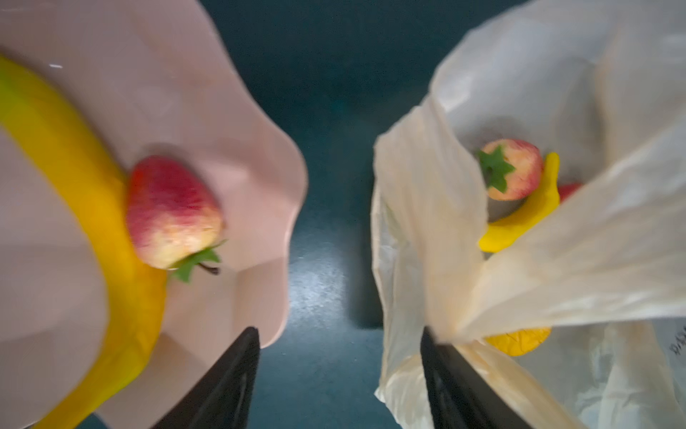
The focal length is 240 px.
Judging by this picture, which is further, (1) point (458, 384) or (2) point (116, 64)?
(2) point (116, 64)

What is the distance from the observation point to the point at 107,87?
0.153m

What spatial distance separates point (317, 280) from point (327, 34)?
0.195 meters

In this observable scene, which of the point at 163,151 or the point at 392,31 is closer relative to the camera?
the point at 163,151

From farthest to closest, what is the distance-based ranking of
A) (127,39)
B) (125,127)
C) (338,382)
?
(338,382) > (125,127) > (127,39)

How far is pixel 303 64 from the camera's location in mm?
191

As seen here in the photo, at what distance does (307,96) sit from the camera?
195mm

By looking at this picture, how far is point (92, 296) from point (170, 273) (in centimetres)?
5.3

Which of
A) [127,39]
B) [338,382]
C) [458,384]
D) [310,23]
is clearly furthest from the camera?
[338,382]

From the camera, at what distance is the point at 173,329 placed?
0.177m

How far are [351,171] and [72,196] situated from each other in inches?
7.30

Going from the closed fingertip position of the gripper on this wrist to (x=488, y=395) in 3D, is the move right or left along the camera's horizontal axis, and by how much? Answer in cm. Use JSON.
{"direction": "right", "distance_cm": 3.9}

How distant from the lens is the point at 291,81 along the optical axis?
19.1cm

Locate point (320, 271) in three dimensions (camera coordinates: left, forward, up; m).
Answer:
(0.019, 0.221, -0.052)

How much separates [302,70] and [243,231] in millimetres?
127

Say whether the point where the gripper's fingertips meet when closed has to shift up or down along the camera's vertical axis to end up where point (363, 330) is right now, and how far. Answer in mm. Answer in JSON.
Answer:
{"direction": "down", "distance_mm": 61}

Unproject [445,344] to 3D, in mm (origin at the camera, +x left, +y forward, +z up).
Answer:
(-37, 84, -44)

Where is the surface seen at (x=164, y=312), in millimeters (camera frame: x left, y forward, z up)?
(133, 181, -72)

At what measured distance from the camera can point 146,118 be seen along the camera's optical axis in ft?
0.541

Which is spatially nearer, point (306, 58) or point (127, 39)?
point (127, 39)

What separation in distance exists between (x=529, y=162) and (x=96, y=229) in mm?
320

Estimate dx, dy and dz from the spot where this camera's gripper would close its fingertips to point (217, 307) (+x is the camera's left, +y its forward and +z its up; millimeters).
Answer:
(89, 78, -15)

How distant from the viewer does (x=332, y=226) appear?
0.216 metres

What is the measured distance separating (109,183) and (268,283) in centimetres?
11.8

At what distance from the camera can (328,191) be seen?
0.211 metres

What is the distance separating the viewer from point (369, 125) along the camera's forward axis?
20.8cm

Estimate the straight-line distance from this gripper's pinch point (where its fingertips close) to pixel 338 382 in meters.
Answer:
0.187
